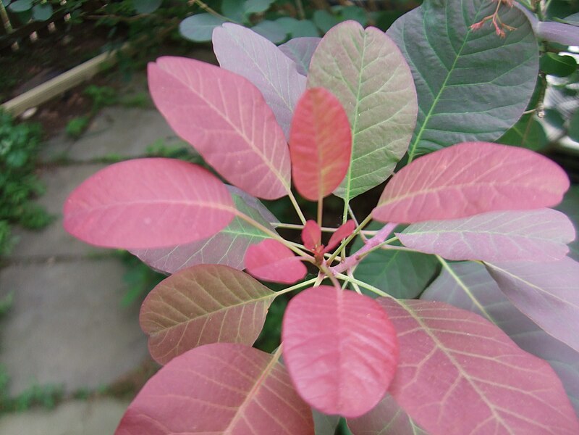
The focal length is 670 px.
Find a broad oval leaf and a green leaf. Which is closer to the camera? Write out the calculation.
Broad oval leaf: pixel (470, 184), depth ≈ 20.5 cm
Green leaf: pixel (367, 99), depth ≈ 25.5 cm
Depths: 20.5 < 25.5
Closer: broad oval leaf
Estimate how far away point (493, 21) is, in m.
0.265
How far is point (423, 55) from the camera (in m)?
0.282
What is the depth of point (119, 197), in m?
0.198
